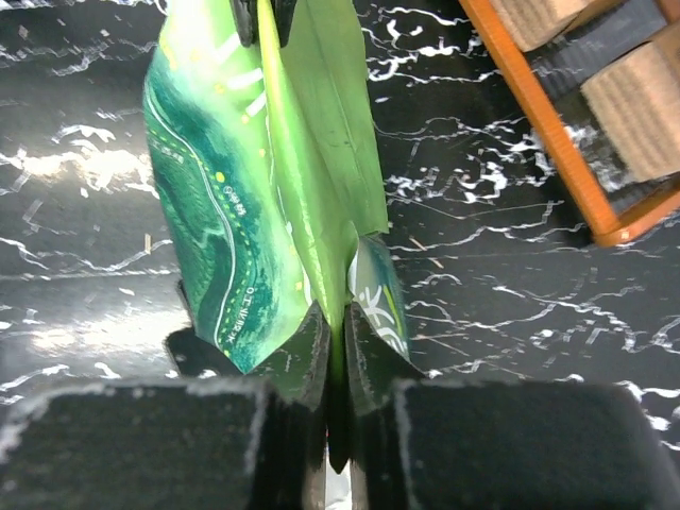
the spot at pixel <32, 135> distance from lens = 29.5 cm
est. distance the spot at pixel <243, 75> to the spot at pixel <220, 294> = 10.1 cm
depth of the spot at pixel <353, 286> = 13.7 cm
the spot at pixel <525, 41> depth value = 32.7 cm
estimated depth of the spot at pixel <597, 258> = 36.1 cm
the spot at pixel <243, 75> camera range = 15.0 cm
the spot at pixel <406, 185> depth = 33.7 cm
